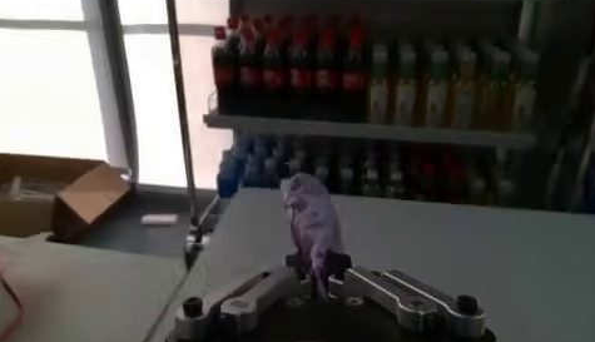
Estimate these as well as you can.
**Question:** What is the depth value of pixel (495, 60)? Use metres. Roughly is fine.
**Answer:** 1.0 m

**Question:** Please tell me the depth of pixel (33, 173) as seen from the camera. Use metres. Roughly is fine.
**Answer:** 2.1 m

**Question:** Looking at this photo, what's the depth of pixel (40, 147)? Use metres. Roughly is fine.
**Answer:** 2.1 m

